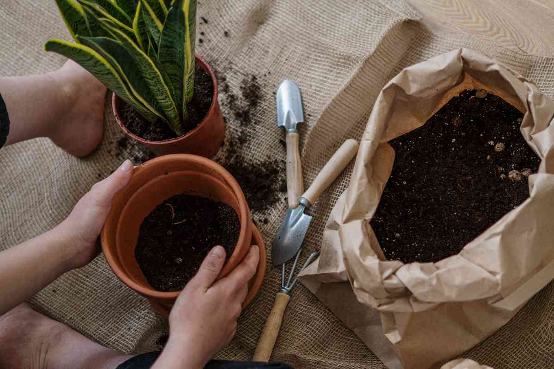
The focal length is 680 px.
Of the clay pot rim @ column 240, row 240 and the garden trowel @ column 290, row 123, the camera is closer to the clay pot rim.
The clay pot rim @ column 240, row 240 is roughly 18 centimeters across.
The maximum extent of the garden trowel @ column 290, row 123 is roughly 18 centimeters.
